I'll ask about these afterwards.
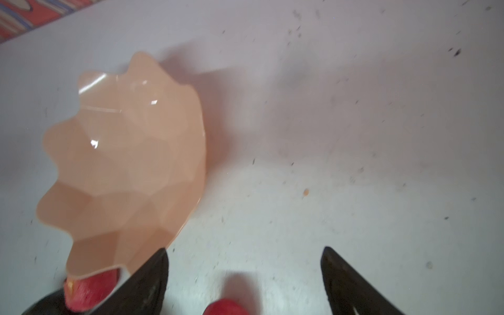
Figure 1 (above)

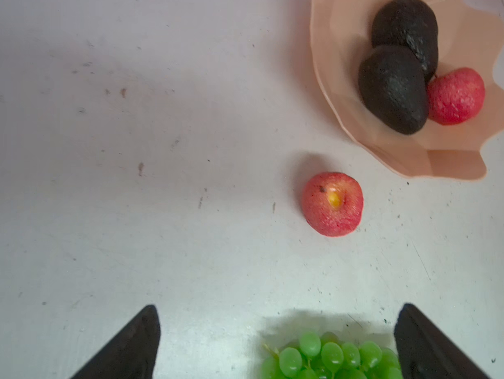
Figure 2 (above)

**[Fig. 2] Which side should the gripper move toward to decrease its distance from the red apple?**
right

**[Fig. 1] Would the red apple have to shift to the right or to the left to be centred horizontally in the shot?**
right

